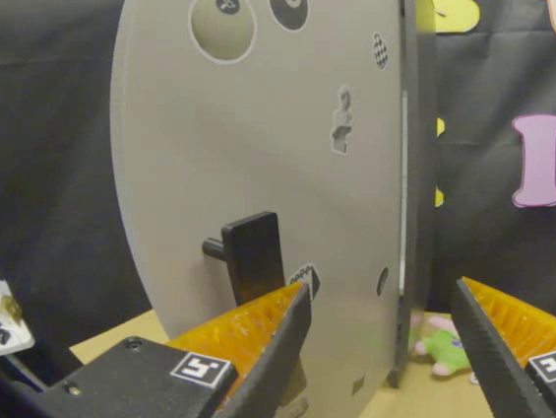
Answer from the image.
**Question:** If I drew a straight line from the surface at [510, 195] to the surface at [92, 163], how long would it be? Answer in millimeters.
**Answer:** Looks like 1521 millimeters.

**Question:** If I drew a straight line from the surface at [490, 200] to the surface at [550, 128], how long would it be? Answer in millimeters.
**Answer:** Looks like 310 millimeters.

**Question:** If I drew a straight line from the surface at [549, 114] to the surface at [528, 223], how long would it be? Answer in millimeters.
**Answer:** Looks like 385 millimeters.

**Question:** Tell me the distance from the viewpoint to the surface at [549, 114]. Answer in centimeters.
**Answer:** Estimated at 62.5 centimeters.

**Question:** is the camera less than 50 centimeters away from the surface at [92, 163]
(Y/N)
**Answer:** N

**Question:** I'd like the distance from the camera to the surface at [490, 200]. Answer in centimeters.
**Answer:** I'd estimate 79.2 centimeters.

